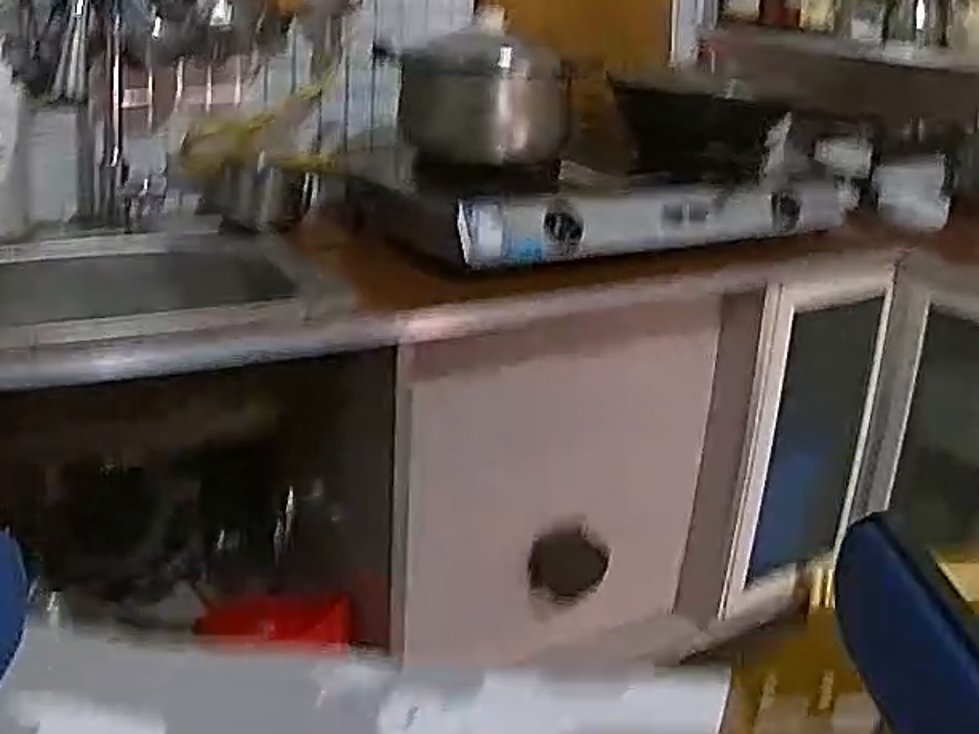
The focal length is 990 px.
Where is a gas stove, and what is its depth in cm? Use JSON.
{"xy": [570, 210], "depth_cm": 125.2}
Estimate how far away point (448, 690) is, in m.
0.469
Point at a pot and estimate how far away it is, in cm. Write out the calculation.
Position in the image: (482, 95)
Opposite edges: (397, 122), (570, 70)
Apparent span = √((570 − 397)² + (122 − 70)²) = 181 px
Actual span ≈ 24.9 cm
Distance = focal length × actual span / apparent span = 990 × 24.9 / 181 = 136.2 cm
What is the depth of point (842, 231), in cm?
157.4
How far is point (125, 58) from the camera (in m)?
1.362
